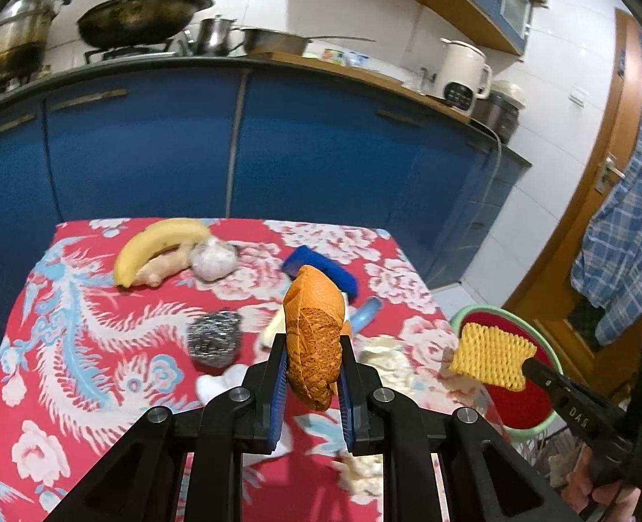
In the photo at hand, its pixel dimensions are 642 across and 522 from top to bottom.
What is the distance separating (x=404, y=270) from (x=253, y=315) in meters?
0.239

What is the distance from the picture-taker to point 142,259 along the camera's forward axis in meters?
0.259

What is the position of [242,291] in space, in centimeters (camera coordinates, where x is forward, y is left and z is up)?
(29.3, 8.7, -3.3)

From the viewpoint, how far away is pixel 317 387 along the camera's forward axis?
9.6cm

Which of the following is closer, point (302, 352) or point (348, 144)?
point (302, 352)

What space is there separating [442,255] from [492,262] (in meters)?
0.386

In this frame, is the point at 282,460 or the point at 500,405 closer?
the point at 282,460

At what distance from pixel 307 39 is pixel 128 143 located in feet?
1.791

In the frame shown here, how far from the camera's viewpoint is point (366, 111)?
0.533 metres

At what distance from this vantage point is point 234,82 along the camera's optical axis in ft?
1.271

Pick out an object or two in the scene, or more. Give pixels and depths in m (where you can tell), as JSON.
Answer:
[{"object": "steel scourer", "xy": [214, 336], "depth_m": 0.189}, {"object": "orange foam net", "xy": [314, 341]}, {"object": "table", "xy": [100, 367], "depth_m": 0.171}, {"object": "garlic bulb", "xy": [213, 259], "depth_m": 0.278}]

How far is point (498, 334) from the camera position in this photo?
0.227m

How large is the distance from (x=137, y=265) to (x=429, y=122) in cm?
71.8

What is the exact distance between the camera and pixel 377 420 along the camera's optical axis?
0.229 feet

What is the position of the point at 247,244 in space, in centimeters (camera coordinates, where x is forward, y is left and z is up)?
(36.2, 10.0, 2.3)

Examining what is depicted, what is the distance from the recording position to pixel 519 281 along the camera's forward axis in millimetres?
1089

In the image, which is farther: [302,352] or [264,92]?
[264,92]

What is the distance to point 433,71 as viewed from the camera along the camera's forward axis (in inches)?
39.95
